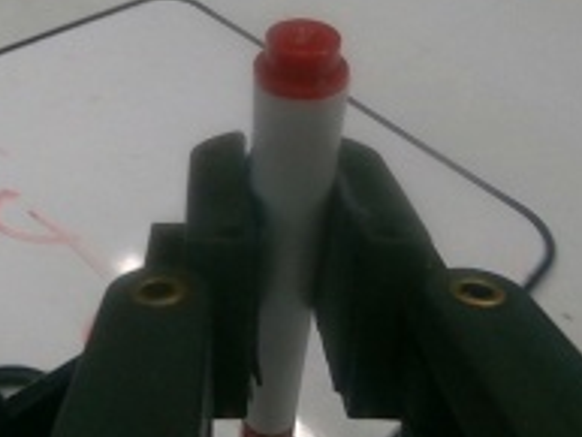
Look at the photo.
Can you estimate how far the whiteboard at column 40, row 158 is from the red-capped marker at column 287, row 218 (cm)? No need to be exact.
15 cm
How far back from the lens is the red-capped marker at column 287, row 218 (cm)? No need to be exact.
9 cm
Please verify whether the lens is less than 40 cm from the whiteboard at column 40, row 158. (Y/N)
Y
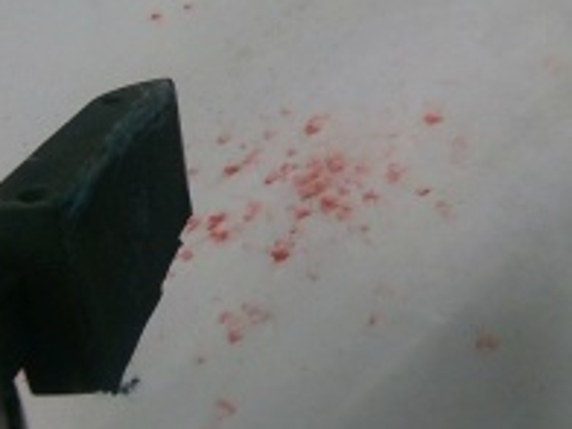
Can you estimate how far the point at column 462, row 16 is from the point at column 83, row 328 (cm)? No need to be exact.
14 cm
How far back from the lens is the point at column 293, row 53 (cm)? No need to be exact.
18 cm
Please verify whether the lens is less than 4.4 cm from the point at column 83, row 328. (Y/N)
N
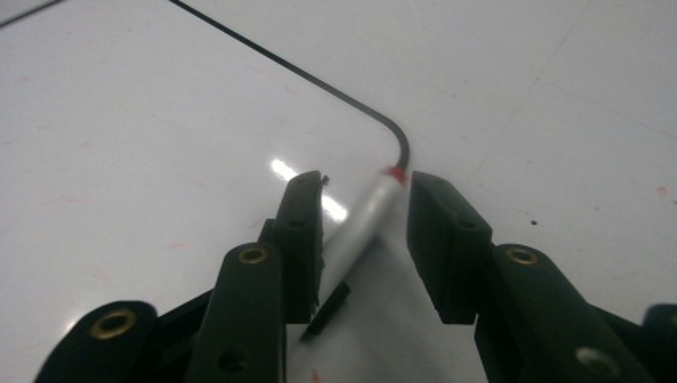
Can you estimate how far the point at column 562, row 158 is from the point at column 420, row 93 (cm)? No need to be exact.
6 cm
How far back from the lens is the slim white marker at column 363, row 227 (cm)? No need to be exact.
11 cm
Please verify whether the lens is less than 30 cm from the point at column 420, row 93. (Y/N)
Y
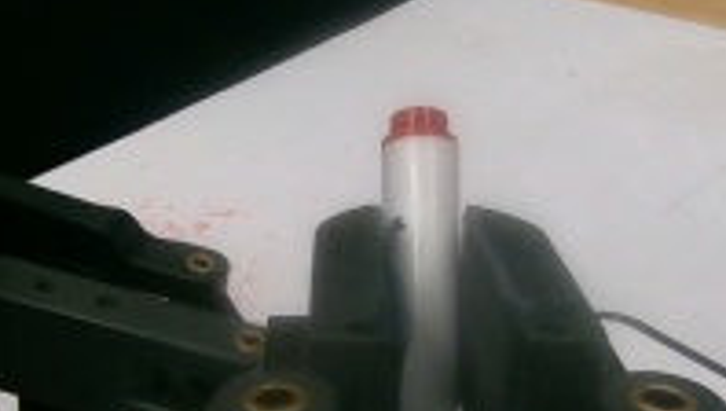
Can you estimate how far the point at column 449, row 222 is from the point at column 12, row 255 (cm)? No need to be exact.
8 cm
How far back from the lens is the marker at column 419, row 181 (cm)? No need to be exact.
10 cm
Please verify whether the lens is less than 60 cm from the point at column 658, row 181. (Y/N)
Y
